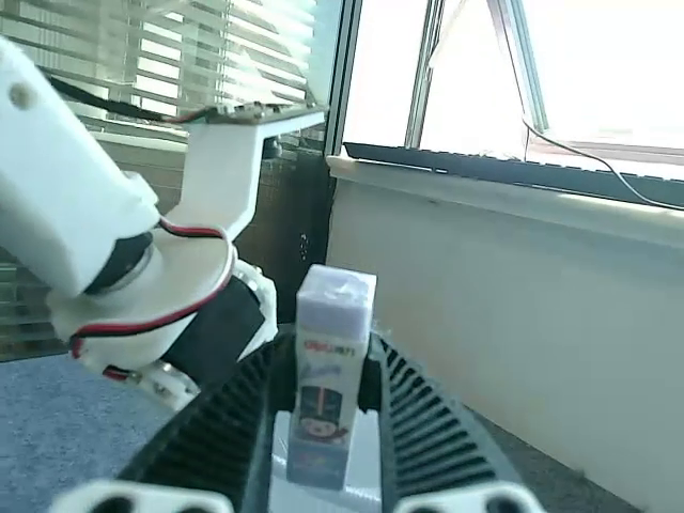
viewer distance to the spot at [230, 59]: 69.5 cm
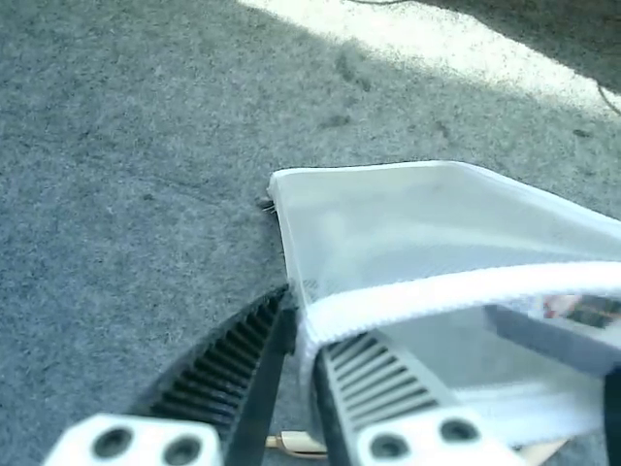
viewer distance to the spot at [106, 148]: 29.8 cm
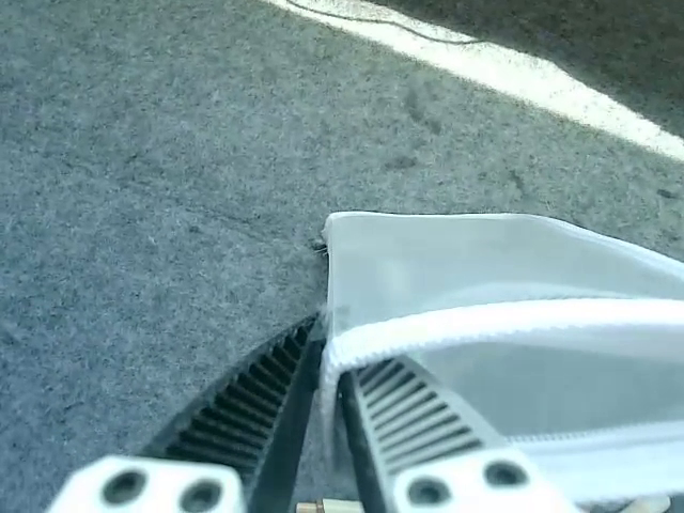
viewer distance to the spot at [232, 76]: 32.5 cm
